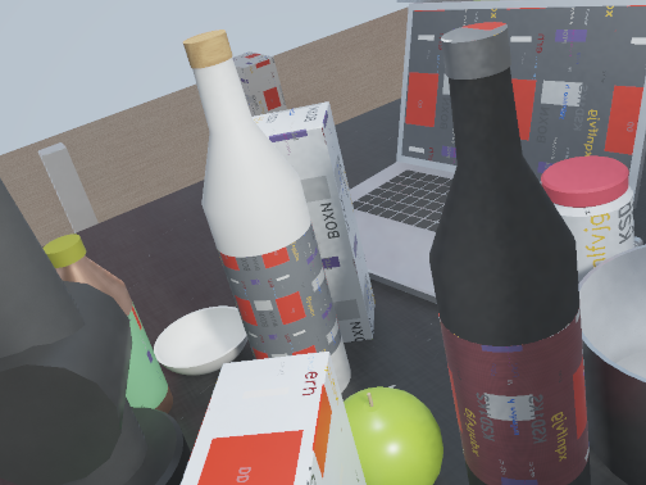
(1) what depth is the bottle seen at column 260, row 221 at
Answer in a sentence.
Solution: The depth is 49.8 centimeters.
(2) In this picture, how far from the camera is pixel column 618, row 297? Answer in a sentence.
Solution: The depth is 51.7 centimeters.
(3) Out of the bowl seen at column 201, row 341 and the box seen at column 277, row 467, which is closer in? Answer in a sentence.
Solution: It looks like the box is nearer.
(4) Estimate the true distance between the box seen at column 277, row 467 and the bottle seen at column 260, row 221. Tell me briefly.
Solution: Around 22.1 centimeters.
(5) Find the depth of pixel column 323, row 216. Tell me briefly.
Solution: Around 58.5 centimeters.
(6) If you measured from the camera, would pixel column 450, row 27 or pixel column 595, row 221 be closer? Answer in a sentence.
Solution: Pixel column 595, row 221 sits closer.
